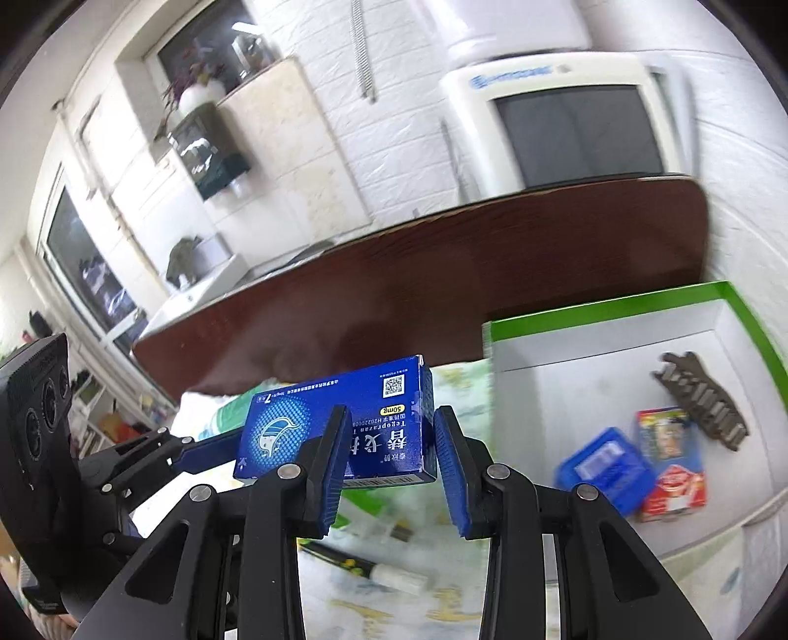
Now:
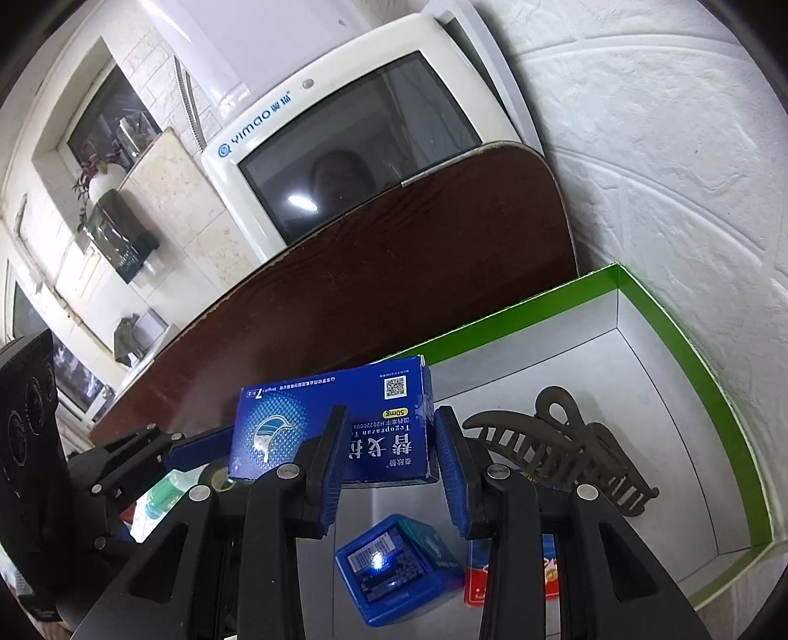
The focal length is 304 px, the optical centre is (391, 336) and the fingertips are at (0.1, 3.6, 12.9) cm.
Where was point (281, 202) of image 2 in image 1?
[527, 148]
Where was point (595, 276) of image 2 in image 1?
[704, 287]
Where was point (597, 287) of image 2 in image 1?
[704, 295]
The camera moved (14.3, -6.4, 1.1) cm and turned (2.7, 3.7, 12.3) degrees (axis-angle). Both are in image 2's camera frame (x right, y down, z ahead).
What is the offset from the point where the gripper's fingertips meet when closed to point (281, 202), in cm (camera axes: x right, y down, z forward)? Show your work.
Same point in image 1: (527, 148)
Lens distortion: too large to triangulate
Estimated depth ≈ 19.6 cm
Right of the camera ≈ -8.0 cm
Down from the camera ≈ -9.8 cm
Offset = (right, down, depth) − fingertips = (-8.0, -9.8, 19.6) − (0.1, 3.6, 12.9) = (-8.1, -13.4, 6.7) cm
Between the fingers? no
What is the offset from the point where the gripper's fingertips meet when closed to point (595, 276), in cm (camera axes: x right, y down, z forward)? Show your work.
Same point in image 1: (704, 287)
Lens distortion: too large to triangulate
Estimated depth ≈ 16.8 cm
Right of the camera ≈ 13.7 cm
Down from the camera ≈ -4.0 cm
Offset = (right, down, depth) − fingertips = (13.7, -4.0, 16.8) − (0.1, 3.6, 12.9) = (13.6, -7.6, 3.9) cm
Between the fingers? no
